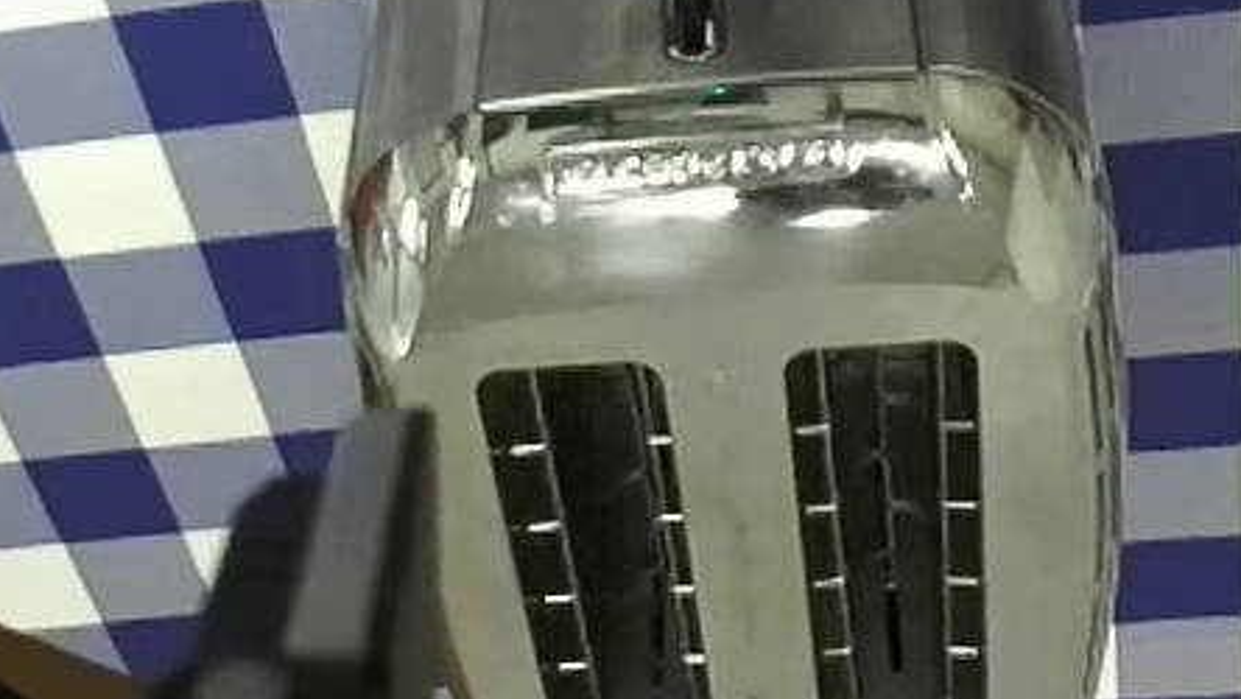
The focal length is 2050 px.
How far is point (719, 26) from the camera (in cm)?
37.4
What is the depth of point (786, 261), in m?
0.356
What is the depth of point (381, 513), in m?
0.138
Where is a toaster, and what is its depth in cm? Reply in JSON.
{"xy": [719, 205], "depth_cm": 35.9}
